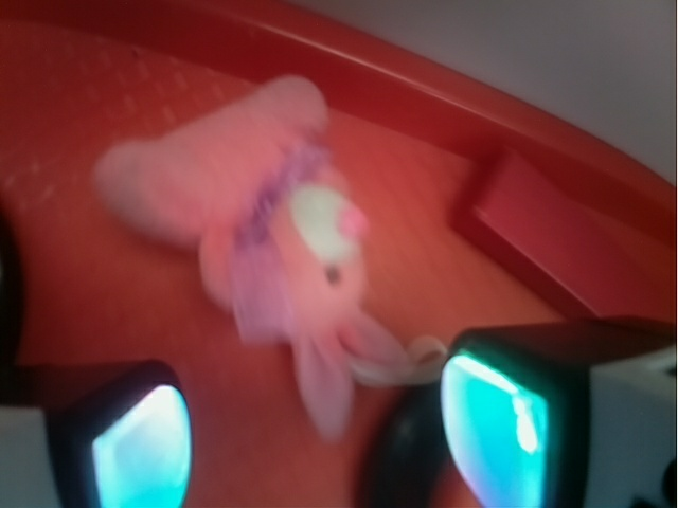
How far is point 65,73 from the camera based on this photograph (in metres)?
0.100

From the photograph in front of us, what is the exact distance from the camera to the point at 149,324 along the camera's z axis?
9.7 centimetres

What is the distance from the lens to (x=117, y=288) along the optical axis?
3.80 inches

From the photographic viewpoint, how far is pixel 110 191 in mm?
99

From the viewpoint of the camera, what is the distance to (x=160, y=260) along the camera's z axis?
0.328 feet

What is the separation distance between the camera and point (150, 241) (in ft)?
0.329

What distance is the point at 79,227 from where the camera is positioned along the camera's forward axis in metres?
0.096

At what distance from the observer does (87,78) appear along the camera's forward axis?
101 mm
